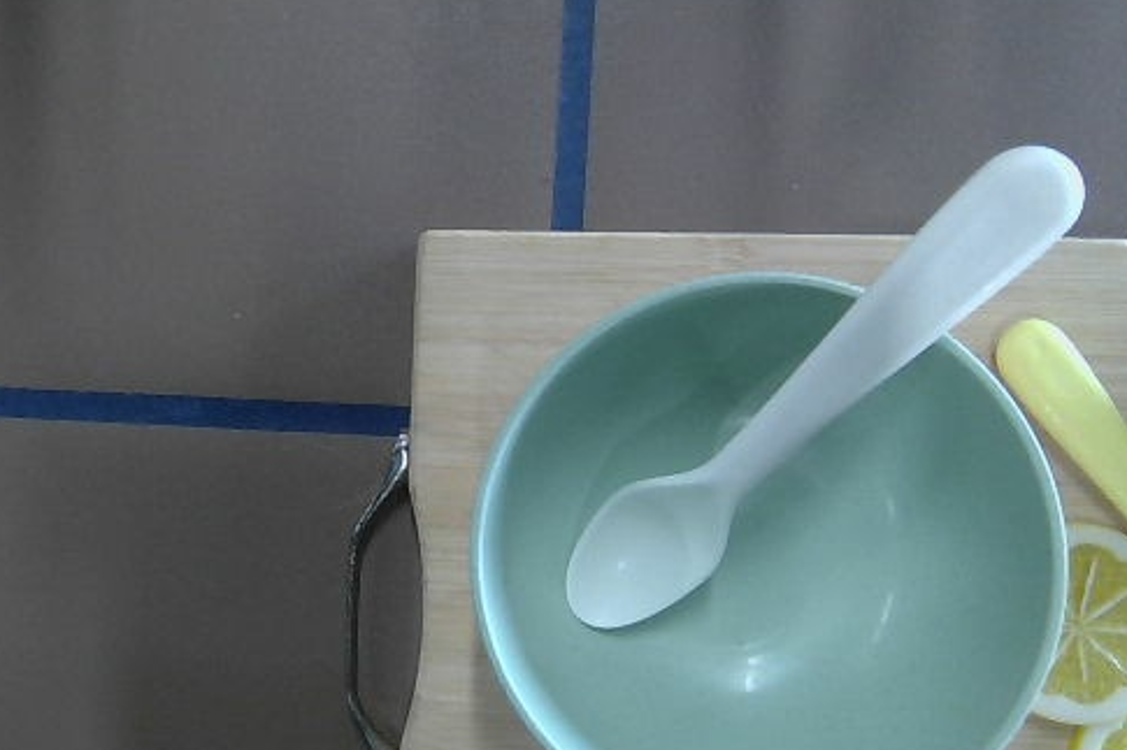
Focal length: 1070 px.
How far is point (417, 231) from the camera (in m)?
0.349
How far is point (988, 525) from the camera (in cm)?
26.3
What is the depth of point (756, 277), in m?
0.256
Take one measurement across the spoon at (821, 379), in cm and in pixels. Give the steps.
True size ≈ 16.0 cm
Endpoints: (578, 615), (1056, 153)
Size in the image = √((1056 - 578)² + (615 - 153)²) = 665 px
